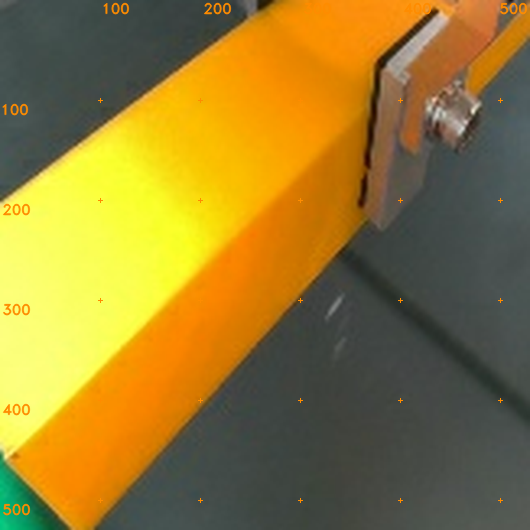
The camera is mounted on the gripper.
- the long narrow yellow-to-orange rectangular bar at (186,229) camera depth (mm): 109
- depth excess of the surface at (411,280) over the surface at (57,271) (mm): 330
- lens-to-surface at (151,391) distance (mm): 111
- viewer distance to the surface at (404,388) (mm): 402
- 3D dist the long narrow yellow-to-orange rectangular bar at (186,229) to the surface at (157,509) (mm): 304
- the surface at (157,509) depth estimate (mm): 374
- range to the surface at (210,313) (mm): 114
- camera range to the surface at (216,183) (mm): 115
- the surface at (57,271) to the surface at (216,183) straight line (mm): 36
